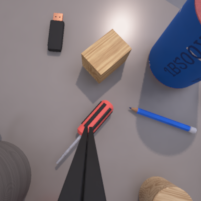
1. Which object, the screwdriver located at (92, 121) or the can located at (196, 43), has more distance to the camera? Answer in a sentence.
The screwdriver, it's more distant.
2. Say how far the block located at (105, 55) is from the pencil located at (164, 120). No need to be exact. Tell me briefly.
Close to 11 cm.
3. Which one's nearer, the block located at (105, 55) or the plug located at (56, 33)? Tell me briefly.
The block, I think.
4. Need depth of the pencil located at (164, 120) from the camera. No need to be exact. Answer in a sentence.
The camera is 21 cm from the pencil located at (164, 120).
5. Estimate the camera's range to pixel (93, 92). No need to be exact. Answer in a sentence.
Pixel (93, 92) sits about 22 cm away.
